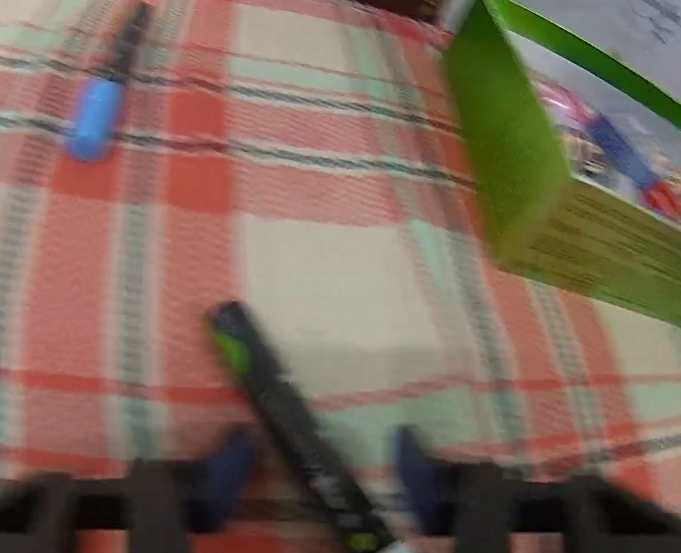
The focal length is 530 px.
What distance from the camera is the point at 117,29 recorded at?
26.6 cm

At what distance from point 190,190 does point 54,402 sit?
105 millimetres

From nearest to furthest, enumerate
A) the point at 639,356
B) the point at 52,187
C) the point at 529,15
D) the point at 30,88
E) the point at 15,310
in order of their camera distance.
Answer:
the point at 15,310 < the point at 52,187 < the point at 30,88 < the point at 639,356 < the point at 529,15

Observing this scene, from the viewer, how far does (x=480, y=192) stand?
28.0 centimetres

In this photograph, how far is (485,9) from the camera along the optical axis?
1.008ft

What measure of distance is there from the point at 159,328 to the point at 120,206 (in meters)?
0.057

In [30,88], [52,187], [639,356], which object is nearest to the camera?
[52,187]

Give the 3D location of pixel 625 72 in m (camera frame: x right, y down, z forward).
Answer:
(0.238, -0.174, 0.371)

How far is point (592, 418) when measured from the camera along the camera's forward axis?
21.8 cm

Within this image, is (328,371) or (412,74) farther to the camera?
(412,74)

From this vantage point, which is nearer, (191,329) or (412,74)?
(191,329)

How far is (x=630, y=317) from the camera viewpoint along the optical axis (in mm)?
278

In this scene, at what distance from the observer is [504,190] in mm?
258

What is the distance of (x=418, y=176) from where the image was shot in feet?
0.881

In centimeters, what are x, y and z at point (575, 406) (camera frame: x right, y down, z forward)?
(10.8, 5.8, 21.8)

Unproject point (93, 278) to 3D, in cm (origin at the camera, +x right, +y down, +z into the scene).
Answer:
(-8.7, 0.0, 17.3)

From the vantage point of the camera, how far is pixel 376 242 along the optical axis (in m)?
0.229

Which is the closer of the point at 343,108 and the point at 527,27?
the point at 343,108

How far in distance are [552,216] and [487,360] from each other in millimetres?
71

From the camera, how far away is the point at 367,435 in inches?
6.88

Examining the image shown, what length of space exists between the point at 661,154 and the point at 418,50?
19.6 cm

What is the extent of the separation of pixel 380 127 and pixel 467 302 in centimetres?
11.5

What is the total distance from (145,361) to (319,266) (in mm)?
80
